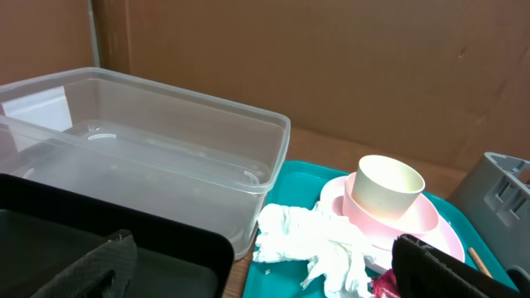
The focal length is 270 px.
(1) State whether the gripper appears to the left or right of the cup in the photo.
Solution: left
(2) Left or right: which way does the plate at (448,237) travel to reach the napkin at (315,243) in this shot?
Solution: left
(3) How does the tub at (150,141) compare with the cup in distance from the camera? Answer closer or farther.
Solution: farther
